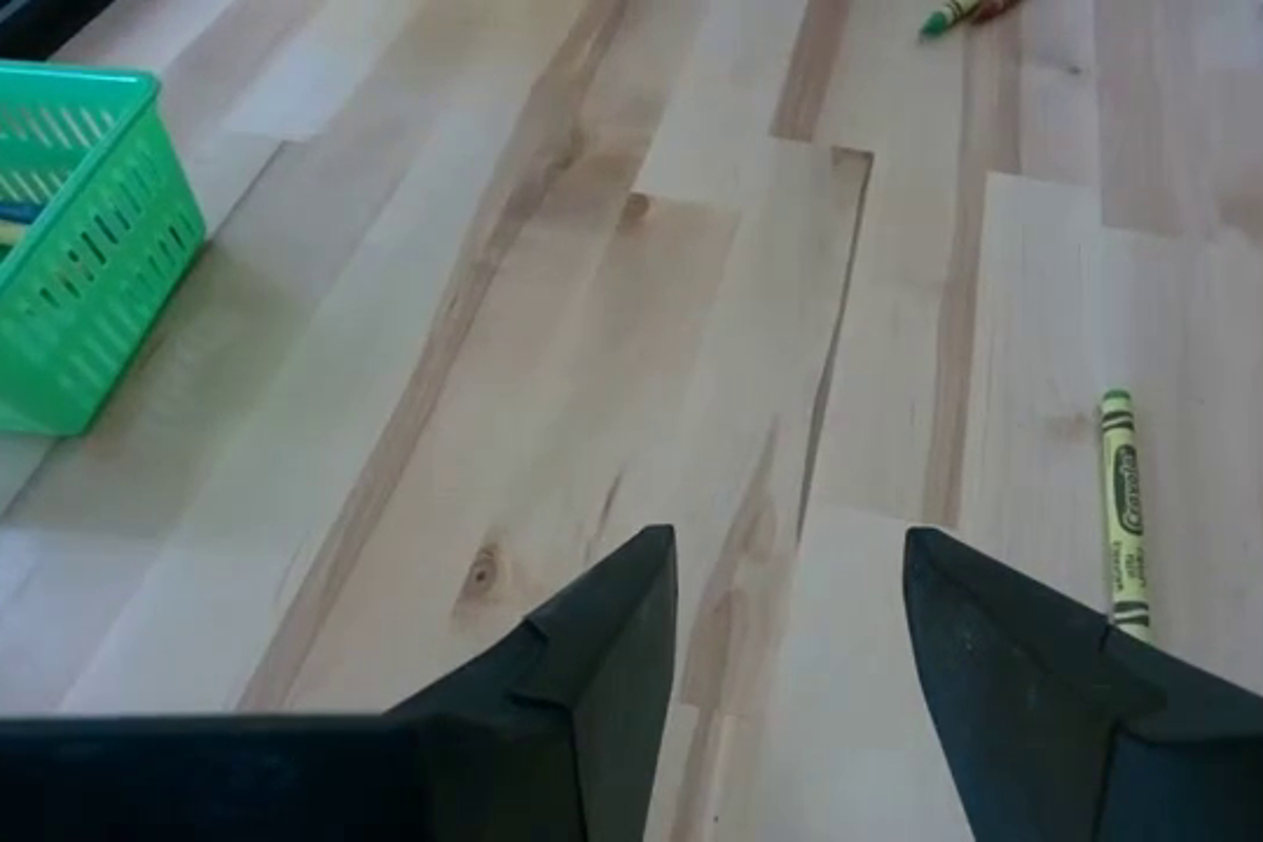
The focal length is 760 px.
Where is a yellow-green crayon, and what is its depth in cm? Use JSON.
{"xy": [1121, 454], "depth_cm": 22.3}
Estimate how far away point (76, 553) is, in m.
0.213
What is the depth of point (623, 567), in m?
0.090
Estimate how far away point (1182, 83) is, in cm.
32.1
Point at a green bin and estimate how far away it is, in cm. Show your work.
Location: (66, 106)
Edges: (87, 68), (87, 426)
Size in pixels = 426 - 68 = 358 px
Real size ~ 11.0 cm
Distance = focal length * real size / size in pixels = 760 * 11.0 / 358 = 23.4 cm
